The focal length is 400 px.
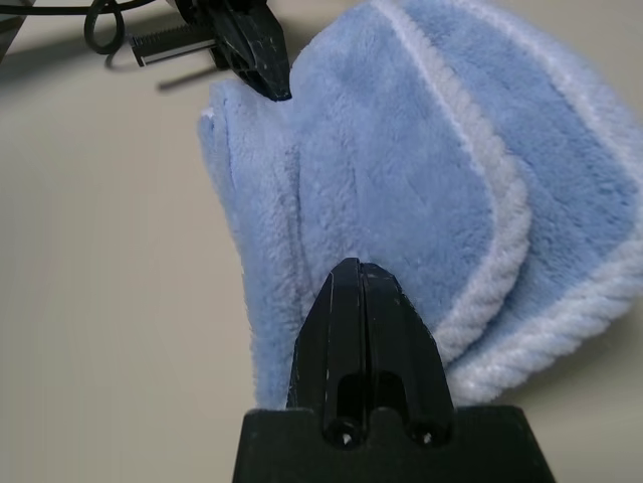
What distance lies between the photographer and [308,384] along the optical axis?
0.079 m

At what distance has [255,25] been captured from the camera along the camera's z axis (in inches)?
8.50

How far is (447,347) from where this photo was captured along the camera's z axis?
112 mm

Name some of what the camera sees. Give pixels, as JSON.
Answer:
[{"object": "towel", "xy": [402, 171]}]
